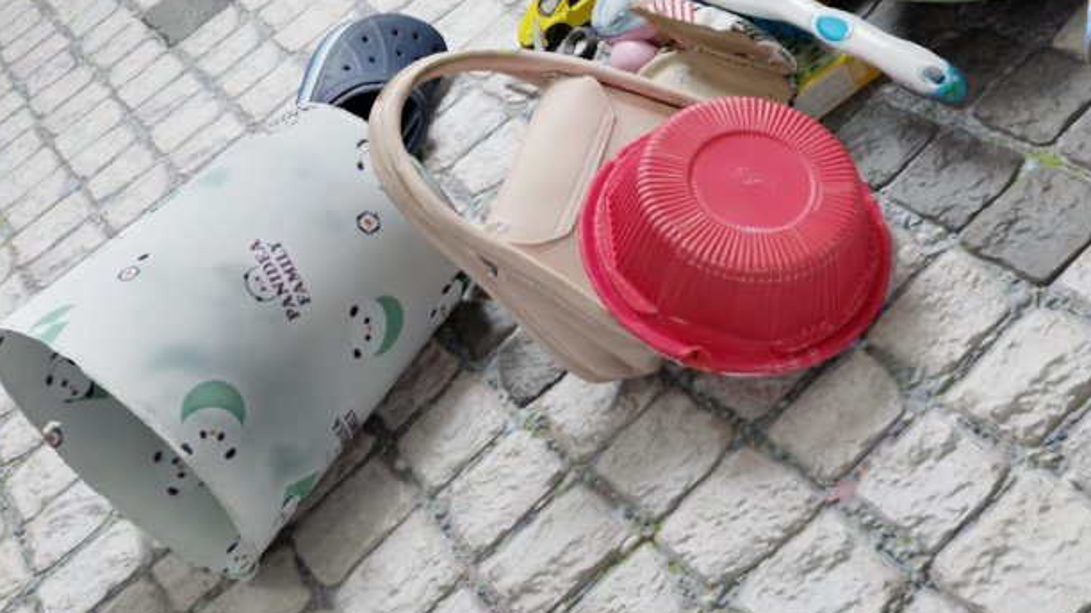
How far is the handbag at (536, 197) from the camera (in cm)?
103.4
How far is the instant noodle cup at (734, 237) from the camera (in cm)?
97.2
